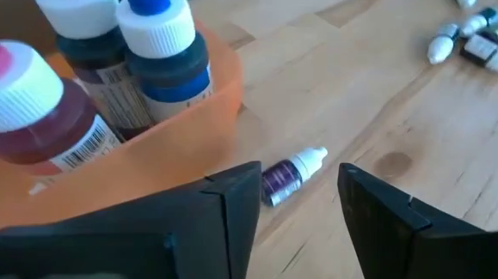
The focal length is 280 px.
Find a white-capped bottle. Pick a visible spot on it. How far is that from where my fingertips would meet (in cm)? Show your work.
Where the fingertips would meet: at (304, 172), depth ≈ 10.9 cm
White-capped bottle: at (440, 47), depth ≈ 23.2 cm
Forward = object depth − fingertip depth = 23.2 − 10.9 = 12.3 cm
Right of the fingertips ≈ 12.6 cm
Down from the fingertips ≈ -8.3 cm
Total distance = √(forward² + right² + down²) = √(12.3² + 12.6² + (-8.3)²) = 19.5 cm
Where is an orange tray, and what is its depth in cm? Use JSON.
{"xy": [181, 150], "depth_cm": 13.3}
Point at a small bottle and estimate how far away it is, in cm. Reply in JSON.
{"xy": [482, 51], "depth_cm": 23.1}
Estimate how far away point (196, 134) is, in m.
0.13
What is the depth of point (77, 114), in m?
0.11
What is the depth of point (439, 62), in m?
0.24
